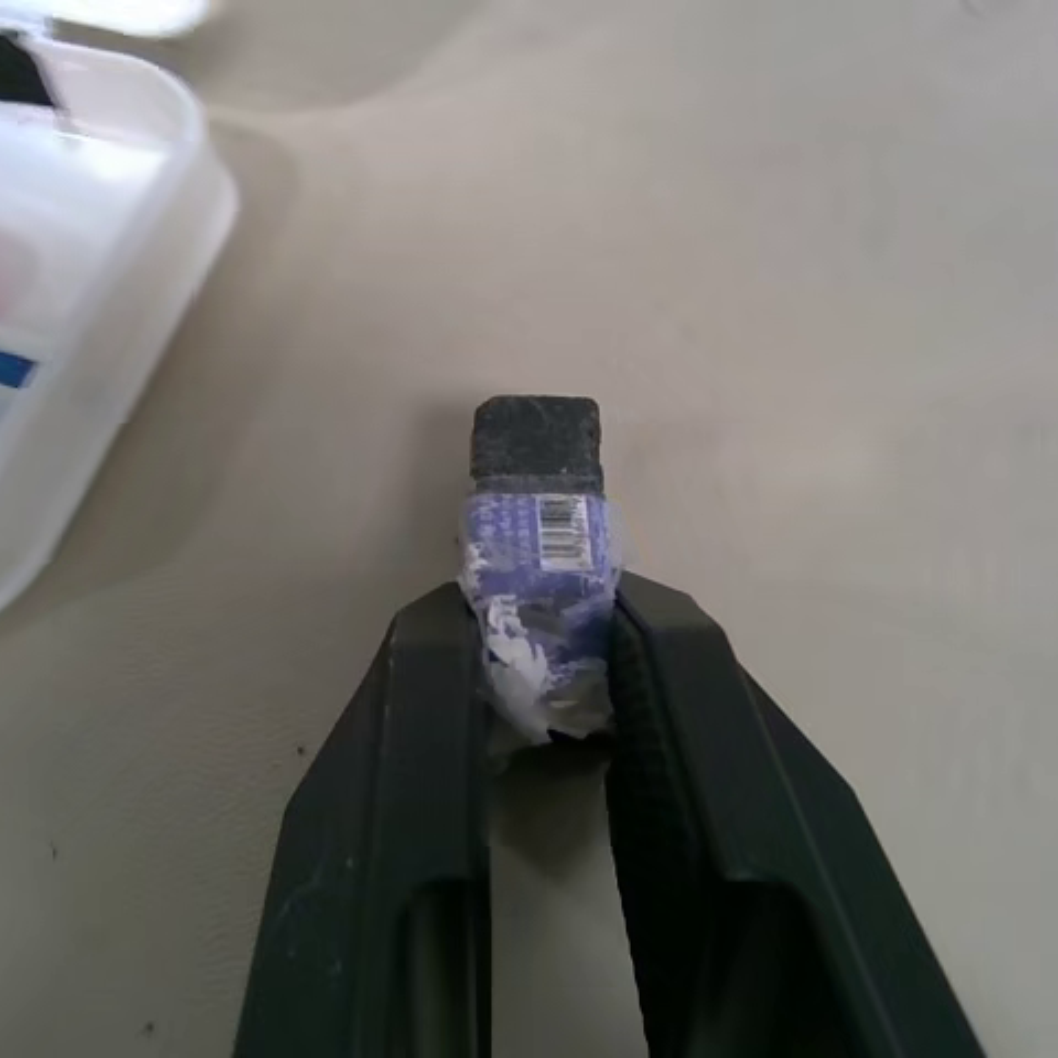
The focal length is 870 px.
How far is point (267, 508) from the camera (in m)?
0.116
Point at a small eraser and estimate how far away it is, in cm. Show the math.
Position in the image: (536, 532)
Opposite edges: (461, 570), (618, 570)
Apparent size = 618 − 461 = 157 px
Real size ≈ 1.6 cm
Distance = focal length × real size / apparent size = 870 × 1.6 / 157 = 8.9 cm
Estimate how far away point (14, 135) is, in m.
0.145
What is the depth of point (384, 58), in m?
0.158
